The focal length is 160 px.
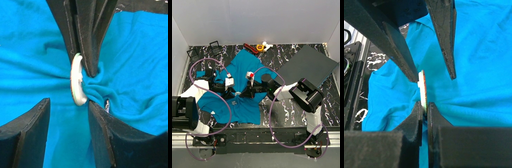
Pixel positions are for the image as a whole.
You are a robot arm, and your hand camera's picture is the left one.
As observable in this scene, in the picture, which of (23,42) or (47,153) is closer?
(47,153)

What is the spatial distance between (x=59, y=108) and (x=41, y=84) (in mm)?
41

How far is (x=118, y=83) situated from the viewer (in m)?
0.231

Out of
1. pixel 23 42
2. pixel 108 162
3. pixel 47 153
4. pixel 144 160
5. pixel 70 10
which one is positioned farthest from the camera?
pixel 23 42

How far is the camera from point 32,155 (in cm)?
8.5

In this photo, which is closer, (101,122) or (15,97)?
(101,122)

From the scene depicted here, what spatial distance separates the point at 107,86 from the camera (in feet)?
0.741

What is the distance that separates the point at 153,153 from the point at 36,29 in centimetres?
22.9

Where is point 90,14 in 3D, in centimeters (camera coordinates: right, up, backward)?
(0.4, 4.7, -10.8)

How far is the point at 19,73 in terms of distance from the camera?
0.217m

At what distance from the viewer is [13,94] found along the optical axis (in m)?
0.212

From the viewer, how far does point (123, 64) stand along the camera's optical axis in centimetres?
23.6

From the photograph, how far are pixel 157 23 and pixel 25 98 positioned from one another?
0.227 m

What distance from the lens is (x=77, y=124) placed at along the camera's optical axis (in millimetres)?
213

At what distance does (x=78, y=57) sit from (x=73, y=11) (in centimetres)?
3.3

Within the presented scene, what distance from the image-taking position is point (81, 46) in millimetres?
123

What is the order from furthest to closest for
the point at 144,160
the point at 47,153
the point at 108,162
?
the point at 47,153
the point at 108,162
the point at 144,160

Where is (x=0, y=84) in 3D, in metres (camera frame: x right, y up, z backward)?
(-0.114, -0.001, -0.212)

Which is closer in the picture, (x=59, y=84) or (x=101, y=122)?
(x=101, y=122)

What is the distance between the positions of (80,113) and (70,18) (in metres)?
0.134

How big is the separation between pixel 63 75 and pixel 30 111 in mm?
109

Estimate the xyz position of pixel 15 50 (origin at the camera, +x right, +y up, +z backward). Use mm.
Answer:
(-97, 48, -221)

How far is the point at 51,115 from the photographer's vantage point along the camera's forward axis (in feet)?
0.696
